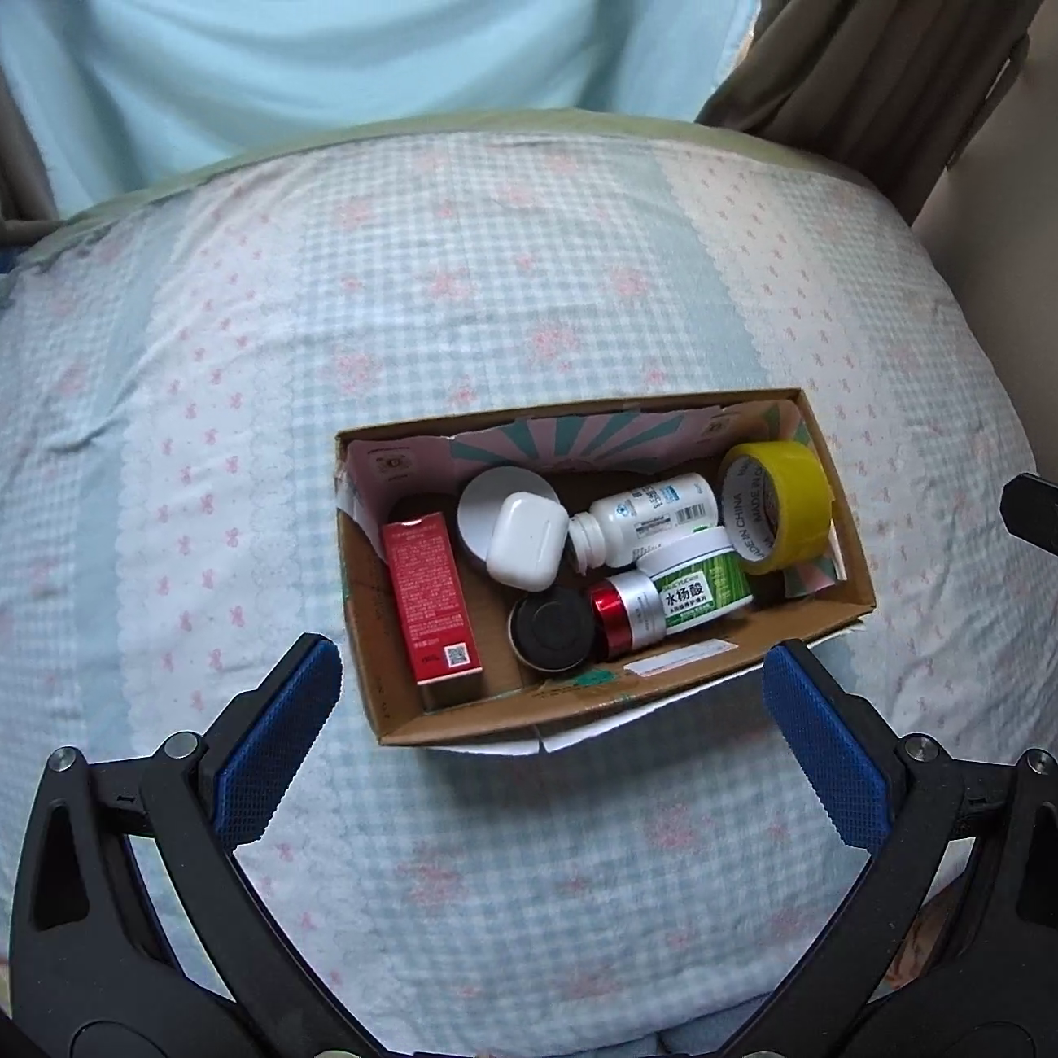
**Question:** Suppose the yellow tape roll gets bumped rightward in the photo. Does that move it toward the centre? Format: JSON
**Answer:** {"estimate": "no"}

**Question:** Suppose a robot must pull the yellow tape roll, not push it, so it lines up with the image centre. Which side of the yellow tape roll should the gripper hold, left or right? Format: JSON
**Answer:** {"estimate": "left"}

